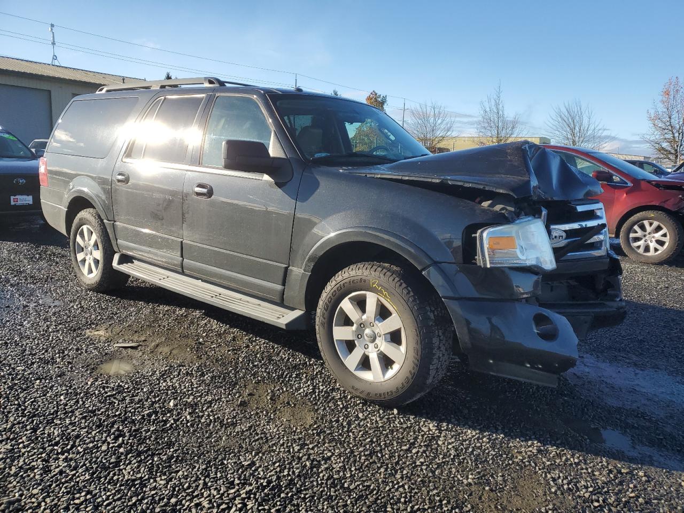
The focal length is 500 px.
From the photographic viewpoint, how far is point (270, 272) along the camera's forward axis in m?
3.45

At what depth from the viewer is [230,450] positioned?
249 centimetres

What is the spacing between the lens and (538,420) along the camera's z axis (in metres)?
2.91

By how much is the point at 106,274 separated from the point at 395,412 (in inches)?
132

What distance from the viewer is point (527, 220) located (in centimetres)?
270

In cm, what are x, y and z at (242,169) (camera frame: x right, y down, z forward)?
(-66, -57, 326)

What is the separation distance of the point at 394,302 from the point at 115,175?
3.12 meters

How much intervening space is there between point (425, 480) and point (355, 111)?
2.97 meters

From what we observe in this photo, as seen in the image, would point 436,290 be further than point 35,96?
No

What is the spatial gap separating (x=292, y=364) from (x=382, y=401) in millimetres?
863

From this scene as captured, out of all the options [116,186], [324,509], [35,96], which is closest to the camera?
[324,509]

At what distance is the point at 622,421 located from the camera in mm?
2926

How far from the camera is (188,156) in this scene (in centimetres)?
398

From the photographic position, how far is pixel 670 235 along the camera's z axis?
7.26 metres

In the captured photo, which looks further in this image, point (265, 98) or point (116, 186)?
point (116, 186)

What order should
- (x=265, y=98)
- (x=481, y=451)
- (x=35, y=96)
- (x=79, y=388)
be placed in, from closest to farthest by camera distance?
(x=481, y=451), (x=79, y=388), (x=265, y=98), (x=35, y=96)

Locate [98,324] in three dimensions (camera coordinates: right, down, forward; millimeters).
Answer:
(-2066, 574, 4203)

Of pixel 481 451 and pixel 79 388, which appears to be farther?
pixel 79 388

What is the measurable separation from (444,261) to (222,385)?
1.63 m

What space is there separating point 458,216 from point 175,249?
2.45 m

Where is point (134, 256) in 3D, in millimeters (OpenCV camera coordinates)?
(-1904, 2, 4543)

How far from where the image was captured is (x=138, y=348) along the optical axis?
373 centimetres

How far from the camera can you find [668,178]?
7633mm
